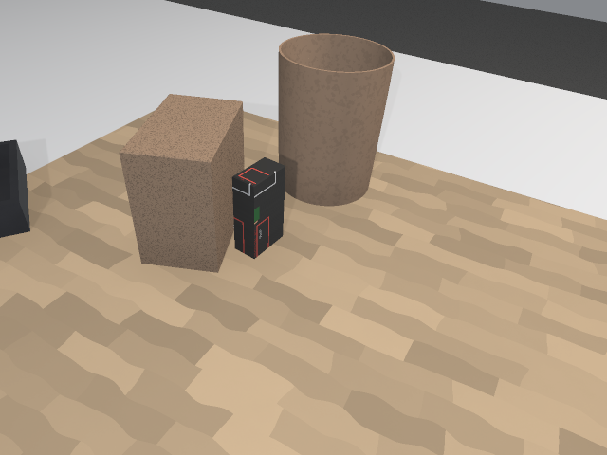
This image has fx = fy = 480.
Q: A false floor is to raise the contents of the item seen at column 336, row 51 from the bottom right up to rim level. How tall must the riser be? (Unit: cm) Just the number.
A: 11.2
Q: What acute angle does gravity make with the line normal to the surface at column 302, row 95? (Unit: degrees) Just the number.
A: 89
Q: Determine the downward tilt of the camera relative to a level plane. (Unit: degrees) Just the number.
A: 38
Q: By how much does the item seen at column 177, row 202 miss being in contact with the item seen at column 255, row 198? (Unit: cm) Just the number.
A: 0.5
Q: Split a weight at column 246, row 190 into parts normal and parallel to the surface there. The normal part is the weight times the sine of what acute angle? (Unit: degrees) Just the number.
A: 0
